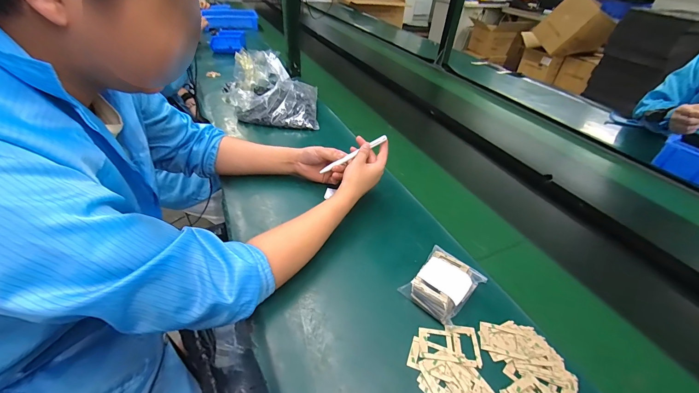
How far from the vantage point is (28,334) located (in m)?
0.368

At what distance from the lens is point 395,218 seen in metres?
0.546

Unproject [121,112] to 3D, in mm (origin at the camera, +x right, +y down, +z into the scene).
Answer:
(-325, -120, 429)

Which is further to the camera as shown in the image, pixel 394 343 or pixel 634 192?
pixel 634 192

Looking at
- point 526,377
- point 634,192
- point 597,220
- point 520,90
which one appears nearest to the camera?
point 526,377

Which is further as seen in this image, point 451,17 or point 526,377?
point 451,17

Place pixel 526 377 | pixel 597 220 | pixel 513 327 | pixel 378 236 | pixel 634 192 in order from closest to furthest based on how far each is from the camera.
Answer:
1. pixel 526 377
2. pixel 513 327
3. pixel 378 236
4. pixel 597 220
5. pixel 634 192

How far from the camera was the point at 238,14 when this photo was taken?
1539 millimetres

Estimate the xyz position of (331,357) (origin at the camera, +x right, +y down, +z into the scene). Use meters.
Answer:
(-0.023, 0.203, 0.381)

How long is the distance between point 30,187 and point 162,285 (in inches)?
5.50

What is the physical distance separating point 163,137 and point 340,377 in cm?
51.3

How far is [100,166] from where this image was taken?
32.8cm

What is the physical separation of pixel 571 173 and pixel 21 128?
1288 mm

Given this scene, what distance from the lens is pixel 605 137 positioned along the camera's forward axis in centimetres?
114.0

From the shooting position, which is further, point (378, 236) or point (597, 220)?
point (597, 220)

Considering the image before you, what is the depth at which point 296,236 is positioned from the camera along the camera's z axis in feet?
1.417

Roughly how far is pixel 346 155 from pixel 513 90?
938 millimetres

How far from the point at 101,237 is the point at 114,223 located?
0.67 inches

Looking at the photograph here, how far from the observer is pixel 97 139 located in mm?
348

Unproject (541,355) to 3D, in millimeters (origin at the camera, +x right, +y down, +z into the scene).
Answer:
(244, 201, 383)

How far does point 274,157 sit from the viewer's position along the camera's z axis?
1.998 feet

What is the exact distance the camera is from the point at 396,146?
757 millimetres

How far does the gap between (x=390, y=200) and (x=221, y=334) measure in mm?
480
